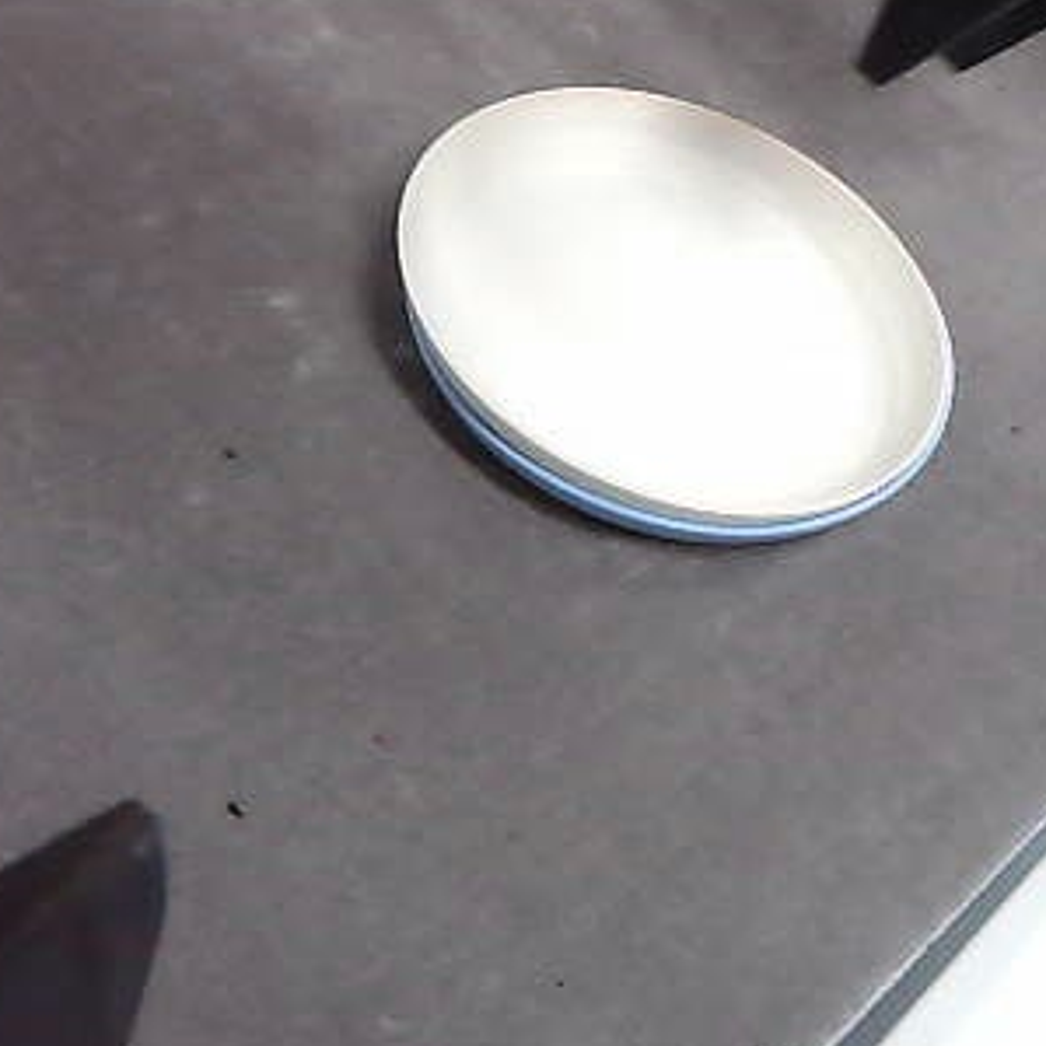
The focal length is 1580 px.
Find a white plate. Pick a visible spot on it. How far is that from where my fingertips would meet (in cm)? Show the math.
Where the fingertips would meet: at (769, 838), depth ~ 12.3 cm
White plate: at (680, 316), depth ~ 58.3 cm
Forward = object depth - fingertip depth = 58.3 - 12.3 = 46.0 cm
Right of the fingertips ~ -2.9 cm
Down from the fingertips ~ -8.1 cm
Total distance = sqrt(forward**2 + right**2 + down**2) = sqrt(46.0**2 + (-2.9)**2 + (-8.1)**2) = 46.8 cm
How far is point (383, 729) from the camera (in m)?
0.457
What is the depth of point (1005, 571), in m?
0.565
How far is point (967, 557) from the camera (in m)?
0.564
